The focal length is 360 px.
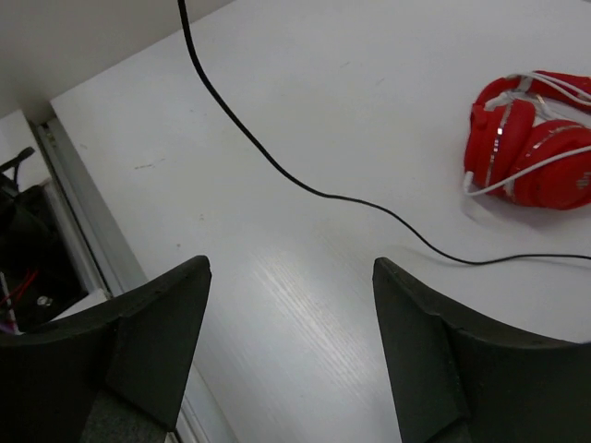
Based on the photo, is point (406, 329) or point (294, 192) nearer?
point (406, 329)

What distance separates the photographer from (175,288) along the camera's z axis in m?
0.112

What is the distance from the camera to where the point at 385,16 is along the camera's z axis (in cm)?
56.6

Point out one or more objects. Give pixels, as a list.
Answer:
- thin dark cable (324, 195)

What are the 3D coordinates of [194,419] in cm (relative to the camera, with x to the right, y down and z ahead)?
(-9.2, 16.9, 30.2)

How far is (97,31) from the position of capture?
1.870ft

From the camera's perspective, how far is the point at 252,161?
44.4cm

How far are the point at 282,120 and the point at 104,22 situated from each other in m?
0.354

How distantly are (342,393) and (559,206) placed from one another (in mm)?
252

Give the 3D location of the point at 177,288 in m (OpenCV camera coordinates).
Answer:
(-0.039, 0.022, 0.113)

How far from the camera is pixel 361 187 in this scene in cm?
39.8

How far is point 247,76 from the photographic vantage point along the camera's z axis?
0.537 metres

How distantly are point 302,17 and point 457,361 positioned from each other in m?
0.647

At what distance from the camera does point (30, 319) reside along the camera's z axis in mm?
363

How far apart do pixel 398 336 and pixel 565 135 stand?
0.958 ft

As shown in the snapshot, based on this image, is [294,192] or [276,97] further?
[276,97]

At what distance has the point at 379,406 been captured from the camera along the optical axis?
28.3cm

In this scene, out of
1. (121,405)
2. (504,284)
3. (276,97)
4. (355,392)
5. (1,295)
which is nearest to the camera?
(121,405)
